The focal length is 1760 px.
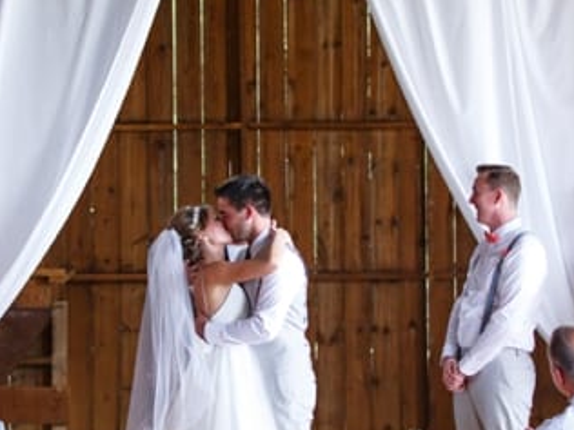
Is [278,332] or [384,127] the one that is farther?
[384,127]

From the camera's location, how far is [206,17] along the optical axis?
36.1ft

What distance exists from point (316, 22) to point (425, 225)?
144 cm

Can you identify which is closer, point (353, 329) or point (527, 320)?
point (527, 320)

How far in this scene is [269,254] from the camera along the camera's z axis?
653cm

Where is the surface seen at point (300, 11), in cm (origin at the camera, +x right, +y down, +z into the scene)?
(8, -126, 1095)

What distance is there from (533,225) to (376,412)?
14.0 feet

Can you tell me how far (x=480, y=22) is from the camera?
6.87 m

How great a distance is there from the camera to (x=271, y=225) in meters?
6.74

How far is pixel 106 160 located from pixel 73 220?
0.43m

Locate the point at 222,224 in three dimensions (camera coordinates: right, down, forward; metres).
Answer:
(-0.24, 0.03, 6.66)

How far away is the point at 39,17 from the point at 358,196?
446 cm

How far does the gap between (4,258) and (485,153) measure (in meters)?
1.91

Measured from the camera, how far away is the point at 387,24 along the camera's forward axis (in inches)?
271

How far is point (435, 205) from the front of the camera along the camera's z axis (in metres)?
11.0

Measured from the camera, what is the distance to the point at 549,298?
22.7 ft

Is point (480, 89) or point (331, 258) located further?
point (331, 258)

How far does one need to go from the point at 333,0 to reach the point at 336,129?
0.80 meters

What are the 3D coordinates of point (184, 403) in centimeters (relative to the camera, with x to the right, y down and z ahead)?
(-38, 69, 646)

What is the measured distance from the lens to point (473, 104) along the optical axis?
6.86 metres

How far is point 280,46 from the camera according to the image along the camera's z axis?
1097 cm
